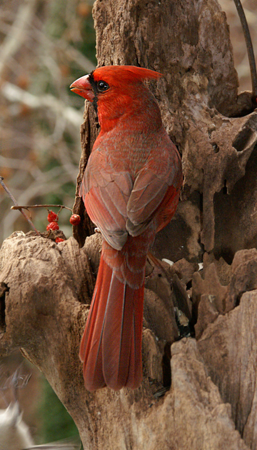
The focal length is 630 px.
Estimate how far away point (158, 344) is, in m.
0.38
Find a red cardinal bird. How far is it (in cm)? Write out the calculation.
Position in the image: (123, 215)
Opposite edges: (115, 388), (131, 65)
Span in pixels = √((131 - 115)² + (388 - 65)²) = 323 px
Real span ≈ 19.9 cm
Distance from the camera = focal length · real span / span in pixels = 630 · 19.9 / 323 = 38.8 cm
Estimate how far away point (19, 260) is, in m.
0.42
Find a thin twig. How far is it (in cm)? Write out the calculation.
Position in the image: (39, 206)
Opposite edges: (10, 207), (70, 208)
Span in pixels = √((70 - 10)² + (208 - 207)²) = 60 px
Real span ≈ 4.2 cm
Distance from the camera = focal length · real span / span in pixels = 630 · 4.2 / 60 = 44.1 cm
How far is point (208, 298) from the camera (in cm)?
38.2
